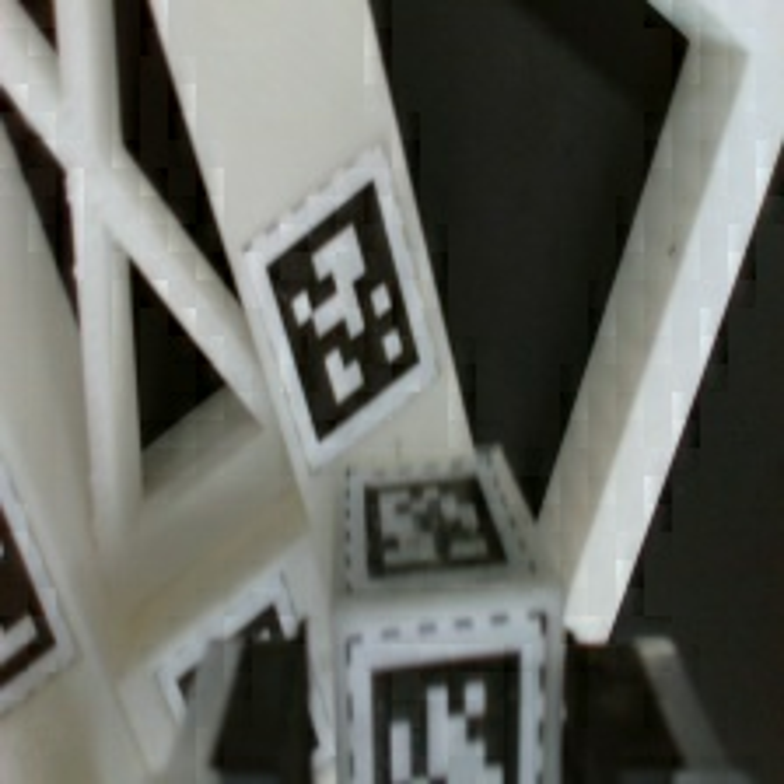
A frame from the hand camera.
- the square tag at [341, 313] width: 2.6 centimetres.
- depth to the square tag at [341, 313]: 9.4 centimetres.
